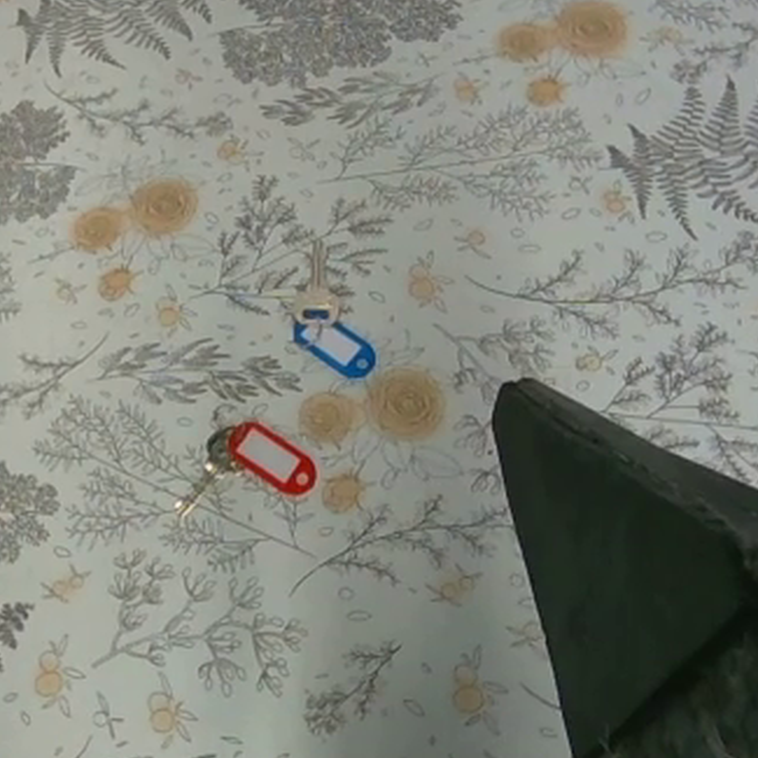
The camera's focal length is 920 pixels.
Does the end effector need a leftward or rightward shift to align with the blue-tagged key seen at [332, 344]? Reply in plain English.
Right, judging by the image.
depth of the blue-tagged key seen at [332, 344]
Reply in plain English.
Roughly 486 mm.
